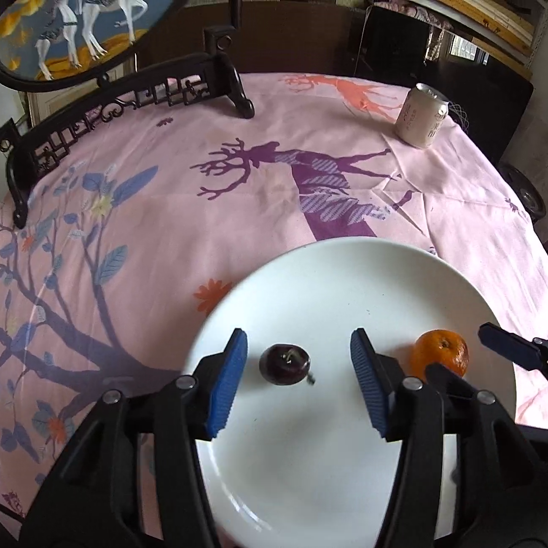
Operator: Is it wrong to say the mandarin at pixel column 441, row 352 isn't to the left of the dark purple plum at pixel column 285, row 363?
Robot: no
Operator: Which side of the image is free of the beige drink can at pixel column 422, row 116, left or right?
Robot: left
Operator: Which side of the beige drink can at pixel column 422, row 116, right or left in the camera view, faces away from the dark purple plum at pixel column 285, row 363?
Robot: right
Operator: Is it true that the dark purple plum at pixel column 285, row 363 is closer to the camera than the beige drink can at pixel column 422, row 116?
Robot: yes
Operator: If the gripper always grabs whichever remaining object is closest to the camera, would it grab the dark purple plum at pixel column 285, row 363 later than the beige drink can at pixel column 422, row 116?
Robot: no
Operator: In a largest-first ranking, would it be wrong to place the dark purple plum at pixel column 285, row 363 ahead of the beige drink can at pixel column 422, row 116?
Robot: yes
